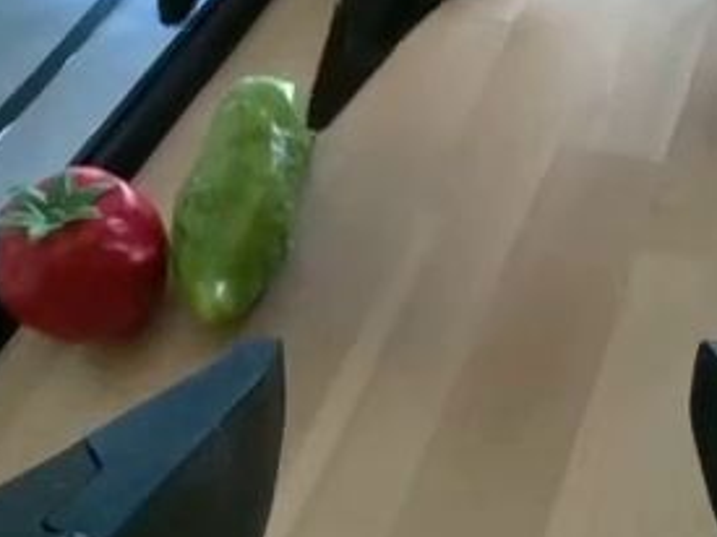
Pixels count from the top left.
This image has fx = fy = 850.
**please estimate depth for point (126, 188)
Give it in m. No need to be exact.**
0.34 m or so.

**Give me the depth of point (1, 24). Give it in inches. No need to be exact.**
Maybe 84 in.

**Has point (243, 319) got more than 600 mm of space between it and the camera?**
no

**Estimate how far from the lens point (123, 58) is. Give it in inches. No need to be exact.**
Approximately 77 in.

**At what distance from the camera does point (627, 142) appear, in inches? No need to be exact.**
14 in from the camera.

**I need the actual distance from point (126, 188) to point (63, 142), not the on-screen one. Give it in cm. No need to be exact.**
About 156 cm.

